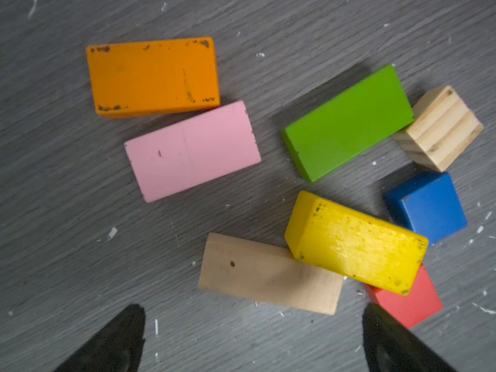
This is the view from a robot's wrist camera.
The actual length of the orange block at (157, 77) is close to 5.8 cm.
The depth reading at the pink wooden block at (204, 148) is 11.2 cm.
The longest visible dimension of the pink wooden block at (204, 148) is 6.0 cm.
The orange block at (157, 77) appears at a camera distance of 10.9 cm.
